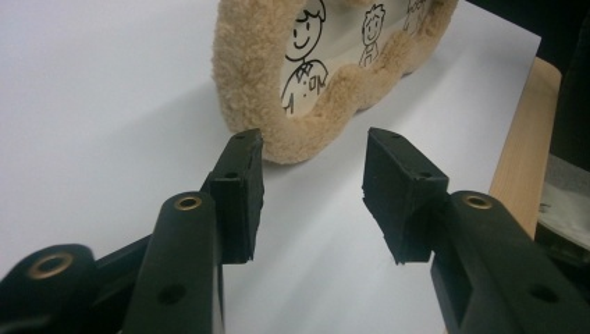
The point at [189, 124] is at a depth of 0.209 metres.
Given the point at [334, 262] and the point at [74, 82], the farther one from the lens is the point at [74, 82].
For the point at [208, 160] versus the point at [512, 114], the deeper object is the point at [512, 114].
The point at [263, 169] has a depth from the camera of 0.199 metres.
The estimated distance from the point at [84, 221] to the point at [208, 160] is 0.073 metres.
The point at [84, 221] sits 0.154 metres from the camera.
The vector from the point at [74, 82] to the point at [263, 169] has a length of 0.147 metres.
